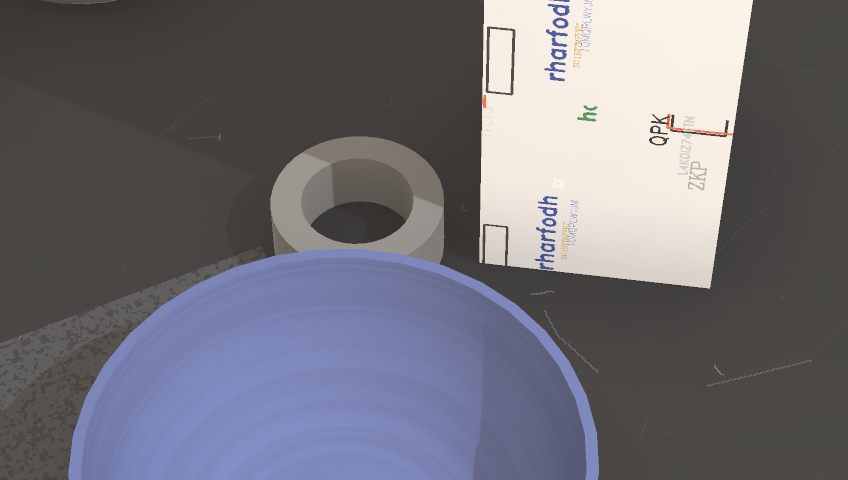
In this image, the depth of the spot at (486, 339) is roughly 57.4 centimeters.
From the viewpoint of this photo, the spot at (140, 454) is 56.4 centimeters away.
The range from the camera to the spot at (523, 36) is 56.0 centimeters.
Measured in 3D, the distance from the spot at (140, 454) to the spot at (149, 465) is 0.4 centimeters.
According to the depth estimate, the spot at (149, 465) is 56.6 centimeters from the camera.
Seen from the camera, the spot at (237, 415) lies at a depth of 58.4 centimeters.
